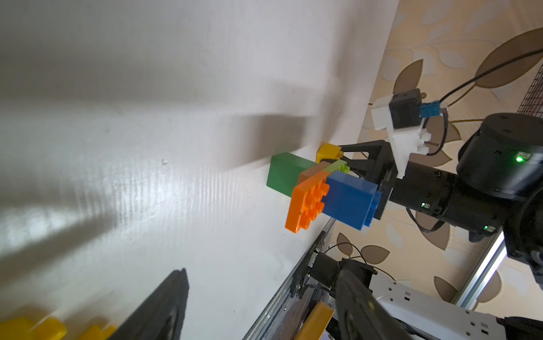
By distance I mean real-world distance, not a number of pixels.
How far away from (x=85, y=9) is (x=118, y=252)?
0.097 metres

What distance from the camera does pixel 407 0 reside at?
1.887 ft

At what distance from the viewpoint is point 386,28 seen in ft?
1.592

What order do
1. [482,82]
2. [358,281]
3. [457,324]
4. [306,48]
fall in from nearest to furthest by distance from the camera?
[358,281]
[306,48]
[457,324]
[482,82]

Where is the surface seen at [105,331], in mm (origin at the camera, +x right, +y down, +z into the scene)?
(-88, 80, 107)

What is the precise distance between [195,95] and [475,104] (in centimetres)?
73.6

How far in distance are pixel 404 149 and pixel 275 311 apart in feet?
1.164

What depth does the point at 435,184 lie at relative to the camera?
28.3 cm

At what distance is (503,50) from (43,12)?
0.802 metres

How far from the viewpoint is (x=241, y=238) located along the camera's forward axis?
206mm

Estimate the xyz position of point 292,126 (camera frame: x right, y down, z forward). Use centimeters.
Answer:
(2.2, -4.4, 22.6)

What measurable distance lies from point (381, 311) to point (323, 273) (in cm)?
48.4

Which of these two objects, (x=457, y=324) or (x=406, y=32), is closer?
(x=457, y=324)

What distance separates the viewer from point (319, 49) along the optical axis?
0.219 metres

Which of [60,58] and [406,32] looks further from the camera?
[406,32]

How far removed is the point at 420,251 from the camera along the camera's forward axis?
70.0 cm

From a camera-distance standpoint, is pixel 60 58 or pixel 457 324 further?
pixel 457 324

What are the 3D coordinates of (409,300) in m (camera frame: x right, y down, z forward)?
(0.261, 0.232, 0.410)

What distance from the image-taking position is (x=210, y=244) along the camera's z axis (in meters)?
0.166

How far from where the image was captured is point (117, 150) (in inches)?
3.39

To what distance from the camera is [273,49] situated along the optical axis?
0.154 meters

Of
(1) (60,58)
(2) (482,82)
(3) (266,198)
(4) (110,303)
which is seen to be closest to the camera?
(1) (60,58)

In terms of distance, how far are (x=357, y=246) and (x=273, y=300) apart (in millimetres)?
539
